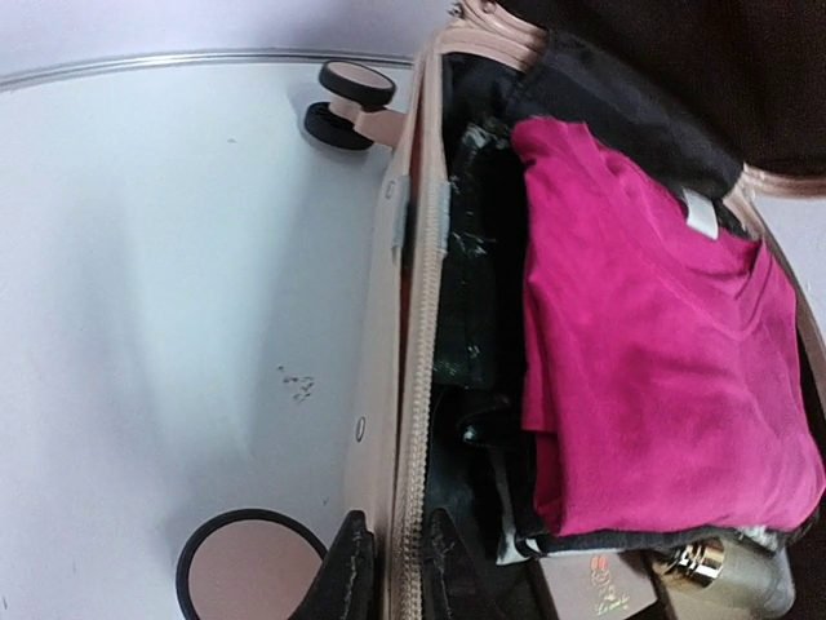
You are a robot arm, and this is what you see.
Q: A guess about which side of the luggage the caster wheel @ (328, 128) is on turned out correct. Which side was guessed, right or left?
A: left
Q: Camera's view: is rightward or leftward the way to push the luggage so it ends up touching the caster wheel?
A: leftward
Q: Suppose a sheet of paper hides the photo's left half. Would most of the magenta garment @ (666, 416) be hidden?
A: no
